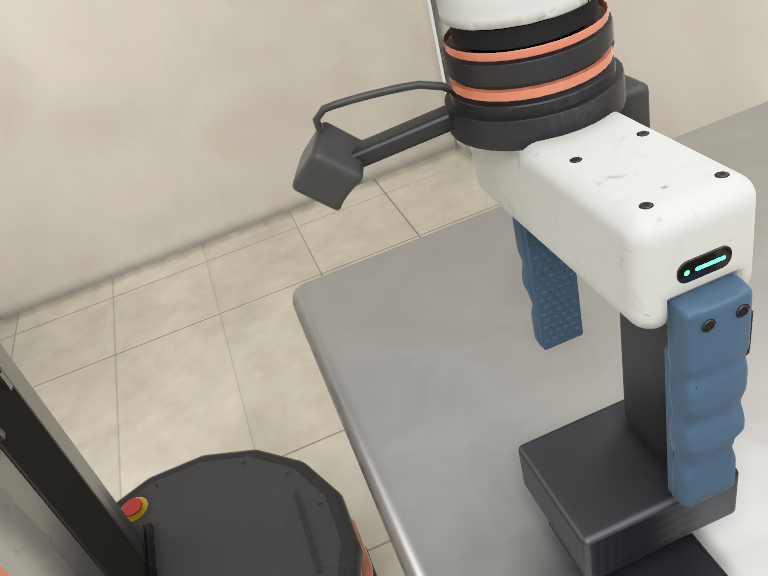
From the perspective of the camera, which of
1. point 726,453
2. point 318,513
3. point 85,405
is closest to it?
point 726,453

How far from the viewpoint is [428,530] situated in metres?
0.350

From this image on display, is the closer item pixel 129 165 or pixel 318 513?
pixel 318 513

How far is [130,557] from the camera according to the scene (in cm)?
102.1

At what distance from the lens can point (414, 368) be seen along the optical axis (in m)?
0.442

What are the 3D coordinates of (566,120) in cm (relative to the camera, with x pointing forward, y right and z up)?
(25.9, 6.5, 6.0)

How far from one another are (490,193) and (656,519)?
147 mm

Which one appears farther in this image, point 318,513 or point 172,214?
point 172,214

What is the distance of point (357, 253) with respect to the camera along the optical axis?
208.3 centimetres

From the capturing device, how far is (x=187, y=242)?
2.321 meters

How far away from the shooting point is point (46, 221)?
2.143 meters

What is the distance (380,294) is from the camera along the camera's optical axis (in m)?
0.509

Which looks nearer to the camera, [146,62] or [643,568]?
[643,568]

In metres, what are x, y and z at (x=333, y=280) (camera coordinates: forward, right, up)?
(0.536, -0.037, 0.006)

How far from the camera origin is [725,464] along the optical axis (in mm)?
265

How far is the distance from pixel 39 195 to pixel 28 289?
31.8cm

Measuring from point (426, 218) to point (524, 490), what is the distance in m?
1.818

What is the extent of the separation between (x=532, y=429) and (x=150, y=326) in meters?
1.804

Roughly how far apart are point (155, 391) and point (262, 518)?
79.5 centimetres

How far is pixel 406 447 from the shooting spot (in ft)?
1.292

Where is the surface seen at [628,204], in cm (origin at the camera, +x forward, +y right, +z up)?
(21.7, 7.3, 2.5)

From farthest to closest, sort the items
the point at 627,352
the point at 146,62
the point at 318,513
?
the point at 146,62, the point at 318,513, the point at 627,352

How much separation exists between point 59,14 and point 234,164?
0.616 meters
